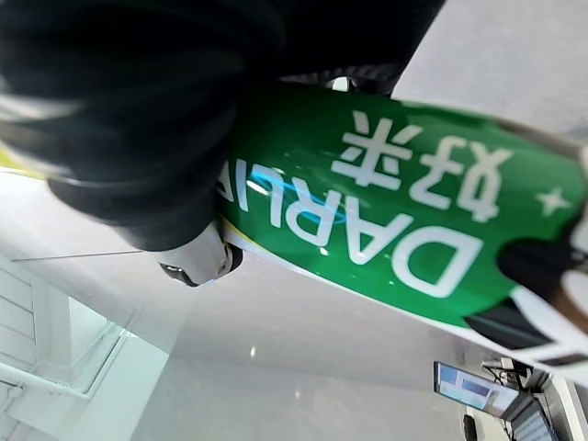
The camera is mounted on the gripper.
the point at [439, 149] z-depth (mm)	69
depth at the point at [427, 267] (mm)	75
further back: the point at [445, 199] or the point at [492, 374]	point at [492, 374]
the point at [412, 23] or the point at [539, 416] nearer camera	point at [412, 23]
